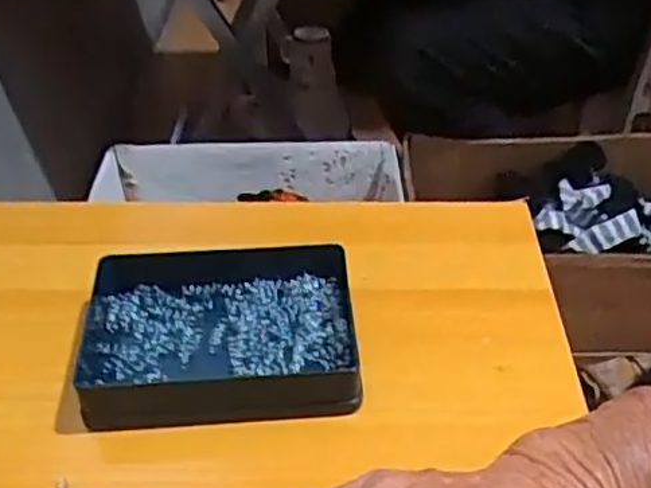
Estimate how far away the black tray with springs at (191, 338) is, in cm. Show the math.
Edges: (71, 360), (358, 344)
Physical size ≈ 16.0 cm
Size in pixels = sqrt((358 - 71)^2 + (360 - 344)^2) = 287 px
Focal length ≈ 760 px
Depth = focal length * physical size / size in pixels = 760 * 16.0 / 287 = 42.4 cm
